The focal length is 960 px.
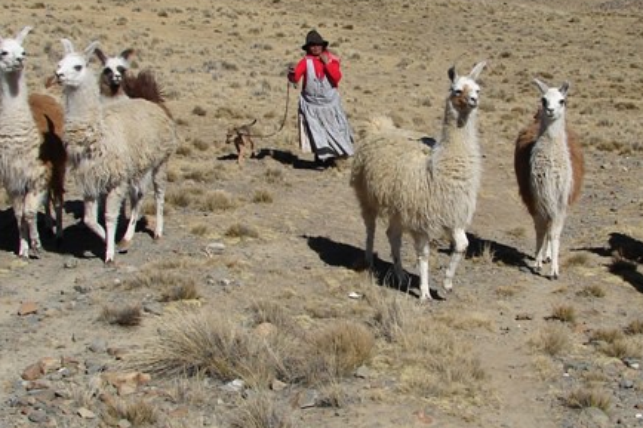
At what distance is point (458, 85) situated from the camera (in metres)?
8.37

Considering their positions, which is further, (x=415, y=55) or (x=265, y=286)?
(x=415, y=55)

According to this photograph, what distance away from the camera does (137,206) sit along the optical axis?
32.0 ft

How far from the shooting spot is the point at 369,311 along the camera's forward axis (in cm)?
800

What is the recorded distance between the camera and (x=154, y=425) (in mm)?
5873

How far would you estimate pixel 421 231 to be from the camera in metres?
8.54

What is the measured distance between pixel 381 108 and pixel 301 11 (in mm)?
17528

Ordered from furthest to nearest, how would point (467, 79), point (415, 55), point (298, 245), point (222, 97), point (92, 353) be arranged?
1. point (415, 55)
2. point (222, 97)
3. point (298, 245)
4. point (467, 79)
5. point (92, 353)

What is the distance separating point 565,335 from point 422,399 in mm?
1763

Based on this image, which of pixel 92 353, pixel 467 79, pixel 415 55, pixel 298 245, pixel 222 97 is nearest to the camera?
pixel 92 353

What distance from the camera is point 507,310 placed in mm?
8488

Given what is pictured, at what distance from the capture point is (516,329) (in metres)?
7.99

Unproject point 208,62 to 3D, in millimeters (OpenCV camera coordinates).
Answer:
(-2806, -3748, 23762)

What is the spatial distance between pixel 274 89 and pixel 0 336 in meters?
14.2

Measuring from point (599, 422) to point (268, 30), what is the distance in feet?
85.5

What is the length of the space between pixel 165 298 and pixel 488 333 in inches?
105

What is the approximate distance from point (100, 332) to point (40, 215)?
11.5 ft

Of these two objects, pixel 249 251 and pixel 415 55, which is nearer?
pixel 249 251

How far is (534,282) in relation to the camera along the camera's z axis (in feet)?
30.8

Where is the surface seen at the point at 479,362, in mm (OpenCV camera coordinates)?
(1153, 1078, 7054)

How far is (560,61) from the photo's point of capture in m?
28.4

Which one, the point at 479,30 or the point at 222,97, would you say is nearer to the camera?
the point at 222,97

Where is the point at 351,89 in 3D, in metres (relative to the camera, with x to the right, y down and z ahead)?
(0.70, -2.85, 21.85)
